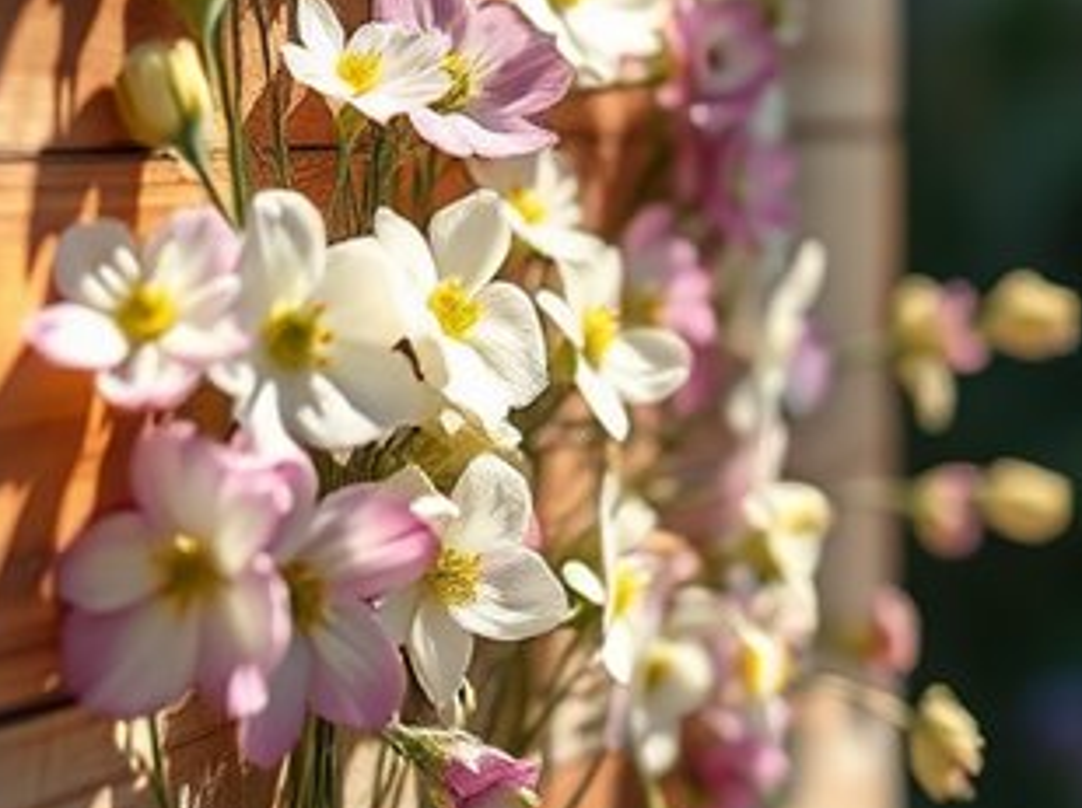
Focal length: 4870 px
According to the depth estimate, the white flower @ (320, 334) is 68 cm from the camera.
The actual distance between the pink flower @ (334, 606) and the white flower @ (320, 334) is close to 4 cm.
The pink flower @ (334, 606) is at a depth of 68 cm.
